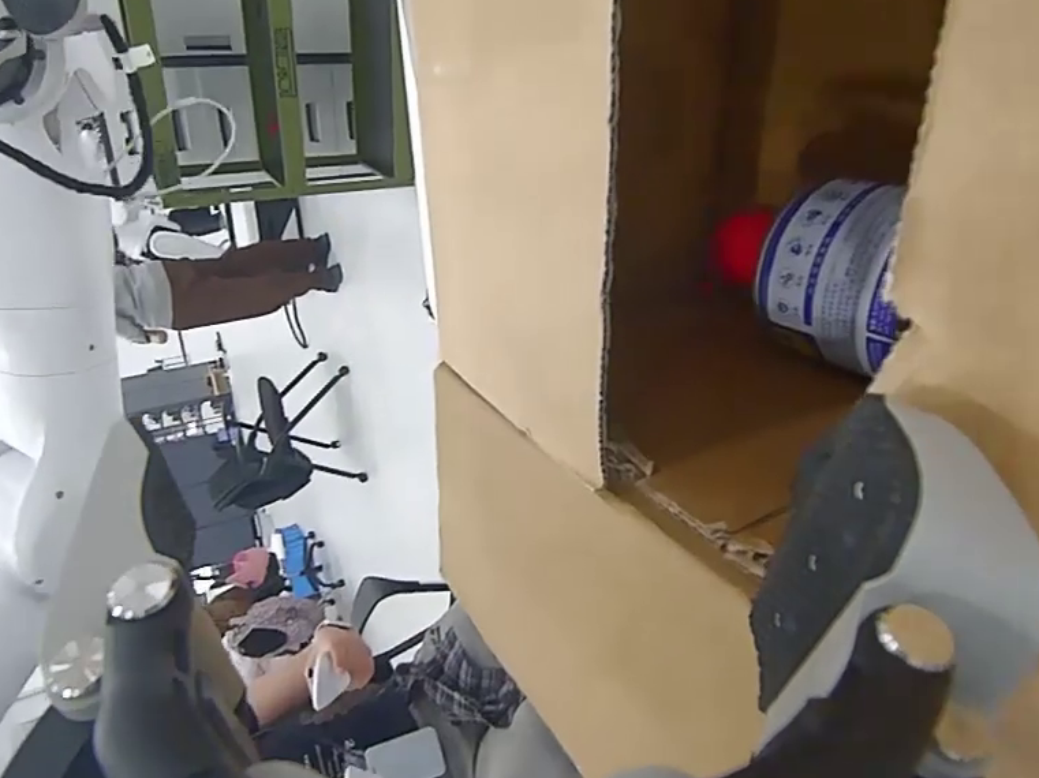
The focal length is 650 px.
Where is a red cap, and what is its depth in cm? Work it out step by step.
Location: (743, 245)
Edge pixels: (725, 282), (750, 208)
Span in pixels = √((750 - 725)² + (282 - 208)²) = 78 px
Real span ≈ 3.1 cm
Depth = focal length · real span / span in pixels = 650 · 3.1 / 78 = 25.8 cm
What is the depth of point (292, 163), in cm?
169.4
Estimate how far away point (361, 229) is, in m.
2.667
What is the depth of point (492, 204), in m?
0.196
